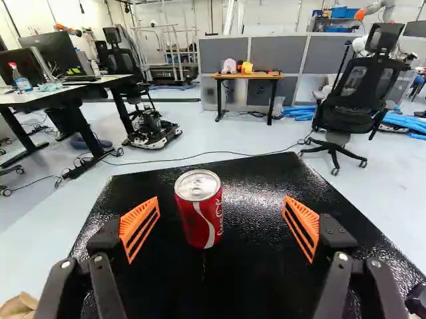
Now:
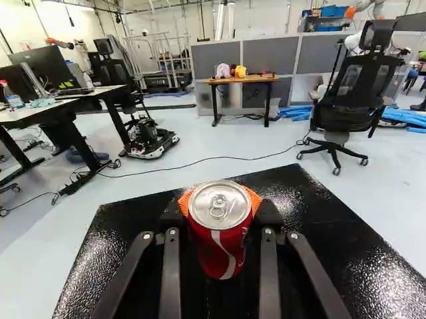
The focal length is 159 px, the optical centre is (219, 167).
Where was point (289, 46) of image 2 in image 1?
[297, 45]
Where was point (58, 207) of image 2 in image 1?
[61, 190]
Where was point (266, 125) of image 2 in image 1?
[269, 124]
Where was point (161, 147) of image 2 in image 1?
[164, 139]
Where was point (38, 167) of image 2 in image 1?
[43, 151]
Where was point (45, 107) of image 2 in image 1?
[53, 92]
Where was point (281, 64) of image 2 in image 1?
[288, 62]
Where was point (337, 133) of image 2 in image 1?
[338, 134]
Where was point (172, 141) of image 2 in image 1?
[174, 133]
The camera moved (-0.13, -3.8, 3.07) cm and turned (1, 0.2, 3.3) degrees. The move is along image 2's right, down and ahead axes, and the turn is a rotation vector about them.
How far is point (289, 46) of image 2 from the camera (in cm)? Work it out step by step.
In image 1: (297, 45)
Lens distortion: small
With the camera's turn undone = (297, 45) rotated by (-1, -0.2, -3.3) degrees = (288, 45)
Shift in x = 288 - 289 = -1 px, too small to triangulate
Estimated depth ≈ 235.7 cm
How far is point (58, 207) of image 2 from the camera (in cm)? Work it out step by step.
In image 1: (61, 190)
Lens distortion: too large to triangulate
Estimated depth ≈ 141.5 cm
